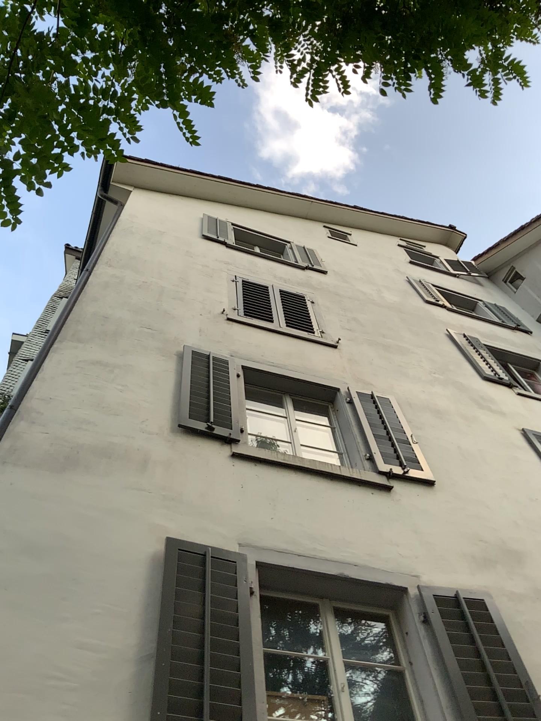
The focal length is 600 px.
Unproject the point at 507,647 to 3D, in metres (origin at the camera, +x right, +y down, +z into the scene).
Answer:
(1.53, 1.88, 3.92)

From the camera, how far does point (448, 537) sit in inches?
186

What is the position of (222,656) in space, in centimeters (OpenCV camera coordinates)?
(-26, 157, 318)

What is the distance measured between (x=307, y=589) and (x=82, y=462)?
5.76ft

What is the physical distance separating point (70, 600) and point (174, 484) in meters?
1.17

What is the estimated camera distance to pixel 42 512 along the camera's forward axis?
3688mm

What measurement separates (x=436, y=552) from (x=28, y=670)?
9.54ft

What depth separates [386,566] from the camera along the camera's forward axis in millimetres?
4215

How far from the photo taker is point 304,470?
491 cm

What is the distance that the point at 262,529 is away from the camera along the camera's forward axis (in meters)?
4.17

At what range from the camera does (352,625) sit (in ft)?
13.7

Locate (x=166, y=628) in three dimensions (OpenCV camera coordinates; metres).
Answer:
(-0.57, 1.45, 3.25)

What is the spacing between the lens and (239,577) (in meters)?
3.65

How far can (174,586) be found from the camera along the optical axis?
137 inches

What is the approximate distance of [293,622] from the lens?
408 centimetres
